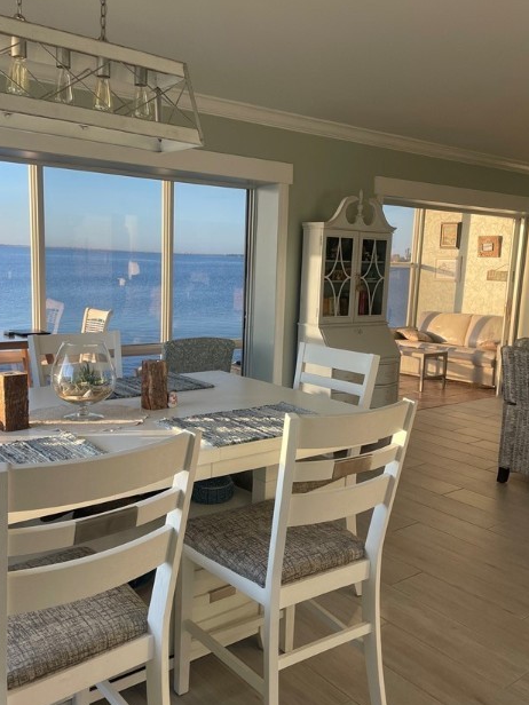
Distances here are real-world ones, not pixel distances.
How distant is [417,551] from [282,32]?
2516 mm

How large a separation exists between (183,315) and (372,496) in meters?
3.68

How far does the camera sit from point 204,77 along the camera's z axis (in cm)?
380

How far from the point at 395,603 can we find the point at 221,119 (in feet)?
10.7

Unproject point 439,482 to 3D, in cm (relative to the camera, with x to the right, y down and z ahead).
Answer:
(110, 82, 407)

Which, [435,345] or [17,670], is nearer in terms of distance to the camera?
[17,670]

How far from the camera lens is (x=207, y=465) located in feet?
5.95

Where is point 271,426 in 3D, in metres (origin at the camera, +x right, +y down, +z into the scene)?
(0.02, 0.24, 2.07)

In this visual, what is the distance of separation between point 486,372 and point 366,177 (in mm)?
3230

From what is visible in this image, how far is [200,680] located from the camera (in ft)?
6.78

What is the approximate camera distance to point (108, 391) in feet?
6.83

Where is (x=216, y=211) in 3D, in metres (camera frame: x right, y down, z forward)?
(-0.37, -1.10, 5.07)

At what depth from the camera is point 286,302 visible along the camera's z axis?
5016mm

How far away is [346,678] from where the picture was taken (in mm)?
2120

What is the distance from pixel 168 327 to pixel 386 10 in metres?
3.01

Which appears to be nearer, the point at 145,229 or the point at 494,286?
the point at 145,229

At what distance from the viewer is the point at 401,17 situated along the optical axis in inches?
113

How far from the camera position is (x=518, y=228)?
24.0ft

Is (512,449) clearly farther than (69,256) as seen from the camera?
No

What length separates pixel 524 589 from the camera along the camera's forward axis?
2.73 meters

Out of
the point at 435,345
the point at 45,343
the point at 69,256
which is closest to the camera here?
the point at 45,343

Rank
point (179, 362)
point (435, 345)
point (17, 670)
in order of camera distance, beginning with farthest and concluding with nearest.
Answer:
point (435, 345) > point (179, 362) > point (17, 670)

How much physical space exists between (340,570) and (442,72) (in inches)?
116
